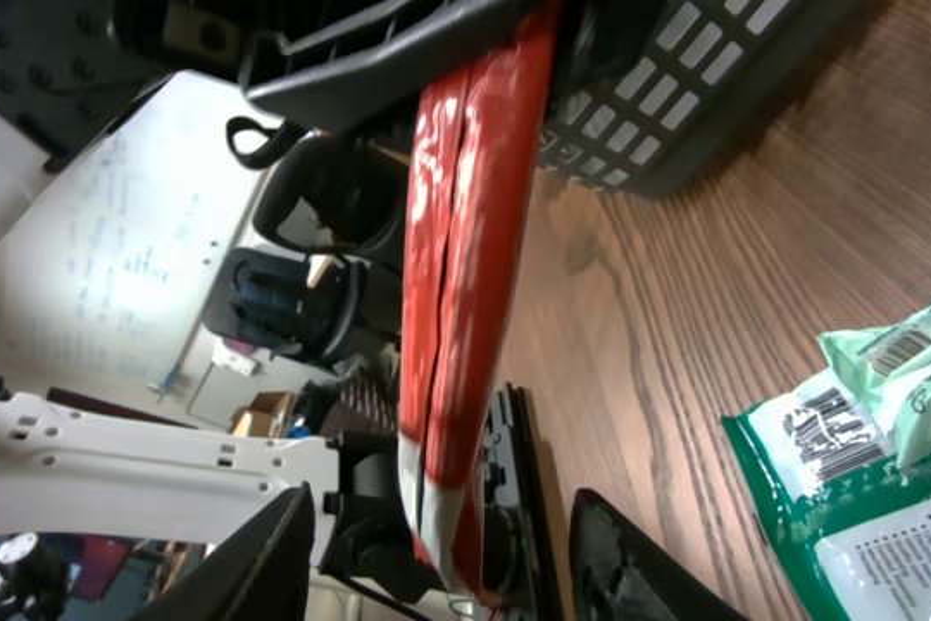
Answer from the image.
Should the end effector go left or right so it's aligned with the pale green packet @ (892, 364)?
Right.

Would the hand remain short of the pale green packet @ (892, 364) following a 30 cm forward move along its axis?
No.

